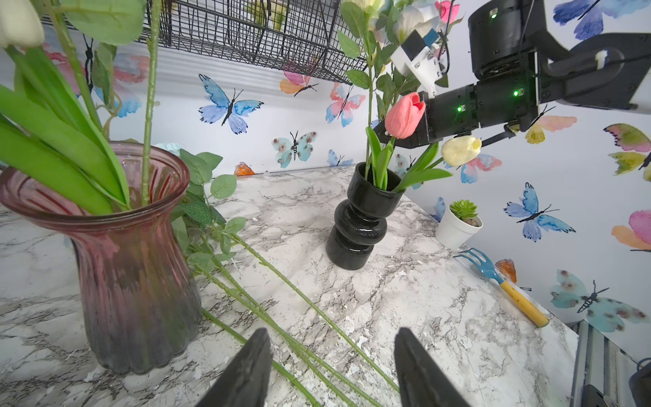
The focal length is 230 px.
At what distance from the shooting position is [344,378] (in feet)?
0.925

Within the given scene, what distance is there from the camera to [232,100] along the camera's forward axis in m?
0.500

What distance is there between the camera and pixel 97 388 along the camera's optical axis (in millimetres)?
234

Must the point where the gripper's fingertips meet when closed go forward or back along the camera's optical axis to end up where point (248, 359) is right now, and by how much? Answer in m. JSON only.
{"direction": "back", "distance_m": 0.021}

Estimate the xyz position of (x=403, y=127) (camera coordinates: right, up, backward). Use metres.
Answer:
(0.080, 0.080, -0.242)

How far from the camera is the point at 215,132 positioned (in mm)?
516

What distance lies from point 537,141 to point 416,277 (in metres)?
0.450

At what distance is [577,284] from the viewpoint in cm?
55.6

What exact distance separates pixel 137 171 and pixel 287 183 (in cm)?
42.3

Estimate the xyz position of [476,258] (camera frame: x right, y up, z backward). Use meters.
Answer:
(0.376, -0.120, -0.578)

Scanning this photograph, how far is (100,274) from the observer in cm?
17.7

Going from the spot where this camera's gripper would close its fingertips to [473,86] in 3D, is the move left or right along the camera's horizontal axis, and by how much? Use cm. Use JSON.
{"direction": "right", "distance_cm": 17.5}

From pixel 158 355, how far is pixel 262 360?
0.235m

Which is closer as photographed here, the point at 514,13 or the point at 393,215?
the point at 514,13

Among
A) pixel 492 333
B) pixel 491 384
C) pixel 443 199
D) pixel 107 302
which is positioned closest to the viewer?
pixel 107 302

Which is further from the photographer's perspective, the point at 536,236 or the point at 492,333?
the point at 536,236

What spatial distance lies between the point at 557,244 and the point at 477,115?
0.532m

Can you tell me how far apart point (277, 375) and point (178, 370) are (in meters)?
0.114

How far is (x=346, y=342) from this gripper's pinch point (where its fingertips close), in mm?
288

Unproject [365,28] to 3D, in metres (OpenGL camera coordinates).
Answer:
(0.062, 0.279, -0.380)

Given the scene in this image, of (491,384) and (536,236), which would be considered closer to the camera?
(491,384)

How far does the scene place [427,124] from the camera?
300 millimetres

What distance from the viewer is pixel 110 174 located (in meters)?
0.173

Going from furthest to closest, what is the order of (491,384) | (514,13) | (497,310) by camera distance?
(497,310)
(491,384)
(514,13)

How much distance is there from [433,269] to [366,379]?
305 mm

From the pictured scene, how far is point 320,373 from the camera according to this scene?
0.302 metres

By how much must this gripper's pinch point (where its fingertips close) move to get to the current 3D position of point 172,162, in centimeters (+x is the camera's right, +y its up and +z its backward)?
(-13.7, 8.8, -10.4)
